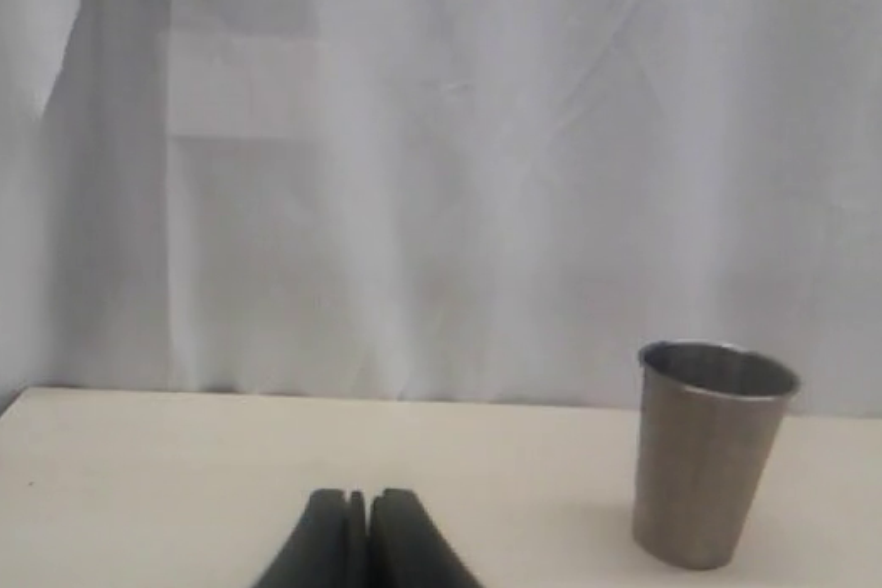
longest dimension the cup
14 centimetres.
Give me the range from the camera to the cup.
45 centimetres.
